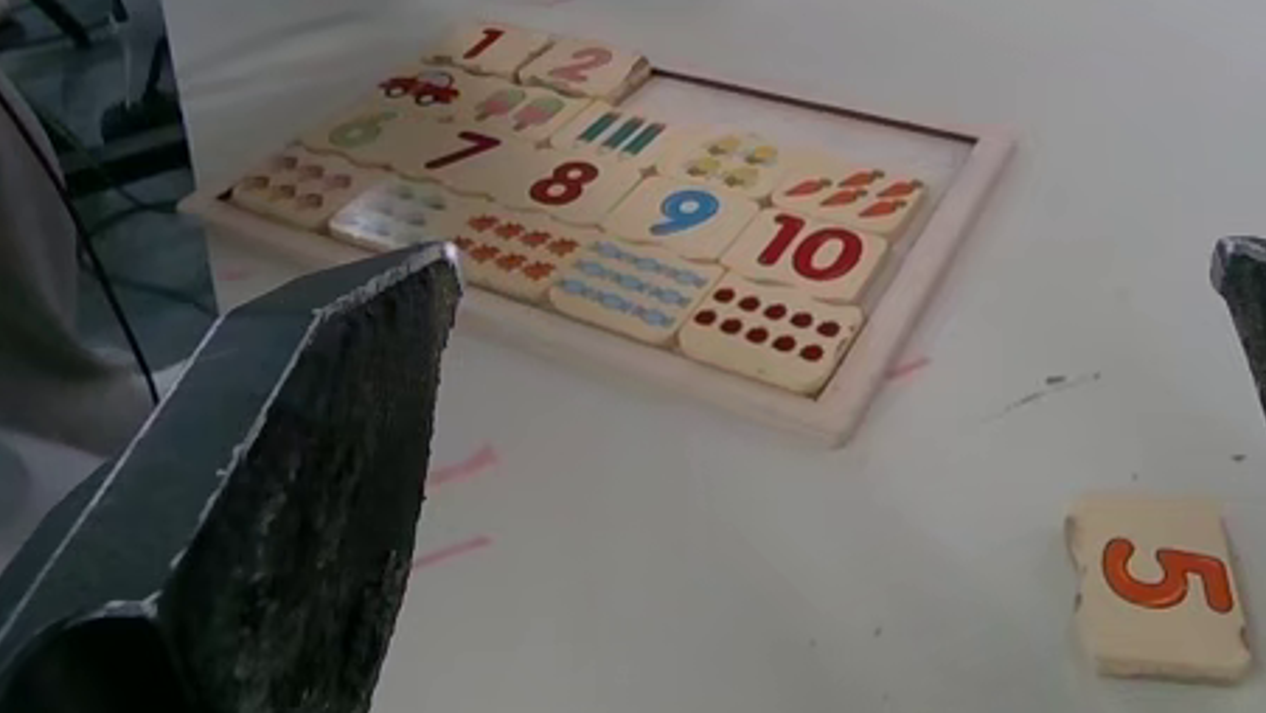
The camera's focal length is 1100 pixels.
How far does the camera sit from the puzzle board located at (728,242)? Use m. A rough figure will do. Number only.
0.27

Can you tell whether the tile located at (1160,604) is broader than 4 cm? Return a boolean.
False

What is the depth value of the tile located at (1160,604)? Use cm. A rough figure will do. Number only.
18

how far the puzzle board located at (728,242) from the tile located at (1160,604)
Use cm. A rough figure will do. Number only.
13

